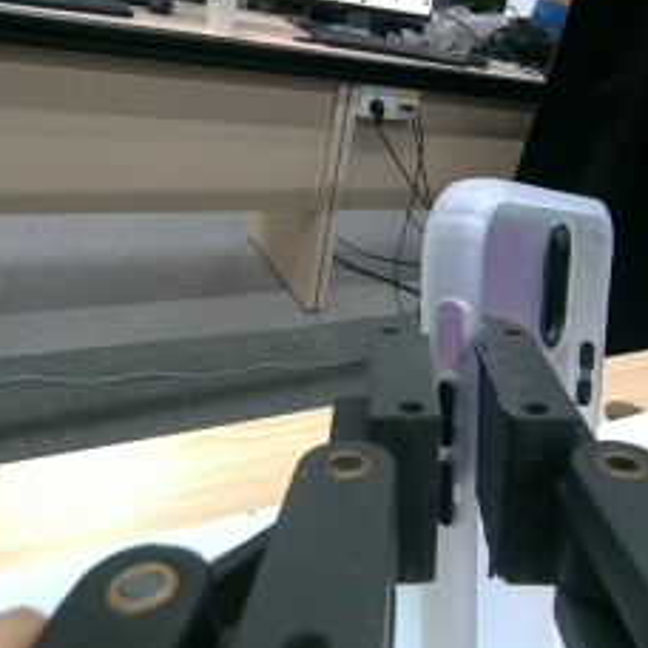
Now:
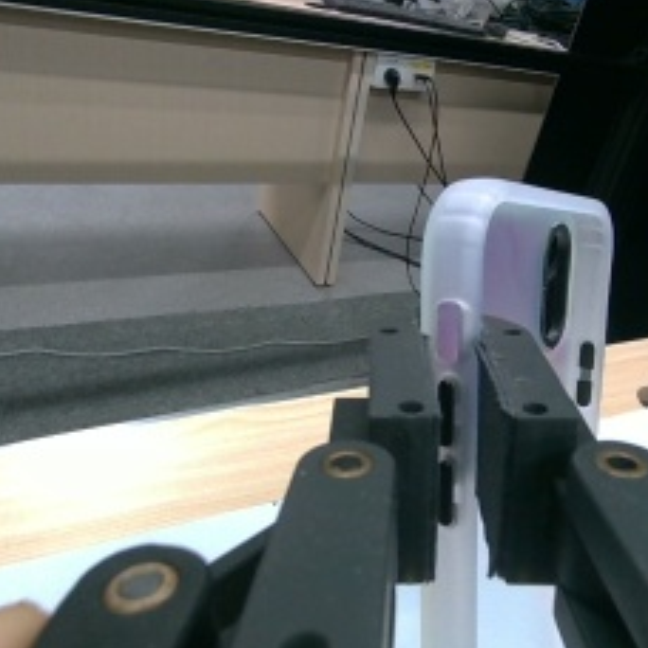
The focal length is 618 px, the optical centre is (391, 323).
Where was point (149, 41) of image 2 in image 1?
[140, 75]
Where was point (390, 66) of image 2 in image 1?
[375, 97]
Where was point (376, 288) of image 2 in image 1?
[365, 312]
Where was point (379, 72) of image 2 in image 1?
[364, 102]
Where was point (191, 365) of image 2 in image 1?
[183, 390]
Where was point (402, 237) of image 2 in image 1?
[391, 262]
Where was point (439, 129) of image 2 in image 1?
[423, 156]
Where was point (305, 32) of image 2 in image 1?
[291, 66]
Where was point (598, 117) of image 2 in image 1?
[577, 144]
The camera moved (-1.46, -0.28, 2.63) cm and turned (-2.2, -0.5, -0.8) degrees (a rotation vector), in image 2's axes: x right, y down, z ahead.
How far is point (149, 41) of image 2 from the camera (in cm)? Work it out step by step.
Match in image 1: (140, 75)
Lens distortion: small
Without the rotation = (140, 75) rotated by (2.2, 0.5, 0.8) degrees = (146, 44)
Parallax in x = 146 - 149 = -3 px, too small to triangulate
Depth by eye ≈ 131.6 cm
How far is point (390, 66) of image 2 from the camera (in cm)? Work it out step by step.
Match in image 1: (375, 97)
Lens distortion: small
Without the rotation = (375, 97) rotated by (2.2, 0.5, 0.8) degrees = (384, 70)
Parallax in x = 384 - 390 = -6 px, too small to triangulate
Depth by eye ≈ 154.3 cm
